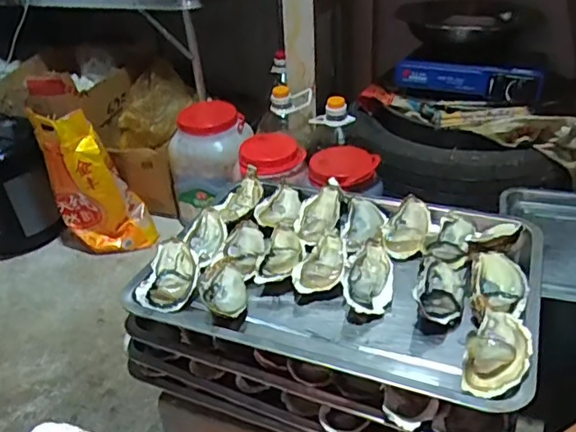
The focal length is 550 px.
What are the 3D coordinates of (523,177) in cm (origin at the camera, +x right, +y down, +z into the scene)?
(55.3, -9.0, 131.9)

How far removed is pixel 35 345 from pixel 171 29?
86.3 cm

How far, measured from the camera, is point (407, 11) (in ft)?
4.597

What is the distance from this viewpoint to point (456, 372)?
491mm

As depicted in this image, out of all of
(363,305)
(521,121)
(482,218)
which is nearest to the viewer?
(363,305)

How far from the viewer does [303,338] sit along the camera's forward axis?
0.528 m

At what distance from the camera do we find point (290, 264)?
1.981 ft

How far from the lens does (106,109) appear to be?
160.9cm

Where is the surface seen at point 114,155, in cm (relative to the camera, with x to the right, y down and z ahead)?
(-44.8, -15.6, 141.7)

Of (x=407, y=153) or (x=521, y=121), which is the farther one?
(x=407, y=153)

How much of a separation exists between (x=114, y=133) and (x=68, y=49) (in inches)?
23.65

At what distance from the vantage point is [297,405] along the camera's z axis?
528 millimetres

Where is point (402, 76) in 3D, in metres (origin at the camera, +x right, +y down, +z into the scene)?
(0.294, -0.360, 1.442)

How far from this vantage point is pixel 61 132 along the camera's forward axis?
121.0 cm

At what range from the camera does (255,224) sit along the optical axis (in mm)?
666

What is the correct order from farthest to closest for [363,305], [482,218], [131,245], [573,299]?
[131,245], [573,299], [482,218], [363,305]

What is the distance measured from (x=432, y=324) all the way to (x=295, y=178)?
74.7 centimetres

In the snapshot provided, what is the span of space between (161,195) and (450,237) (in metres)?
1.037

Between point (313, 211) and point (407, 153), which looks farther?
point (407, 153)

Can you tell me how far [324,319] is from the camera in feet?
1.830

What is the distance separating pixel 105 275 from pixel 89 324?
0.165 metres

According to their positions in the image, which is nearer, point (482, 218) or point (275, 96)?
point (482, 218)

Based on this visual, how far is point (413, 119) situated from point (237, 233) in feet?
3.012
